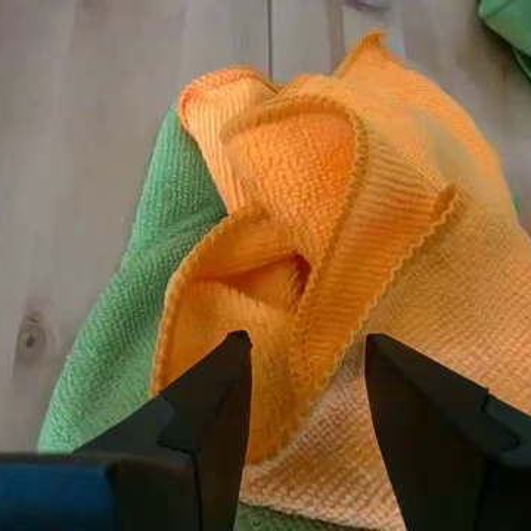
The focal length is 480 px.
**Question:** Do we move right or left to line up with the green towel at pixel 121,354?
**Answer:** left

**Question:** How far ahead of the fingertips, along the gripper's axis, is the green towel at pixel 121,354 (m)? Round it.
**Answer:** 0.03 m

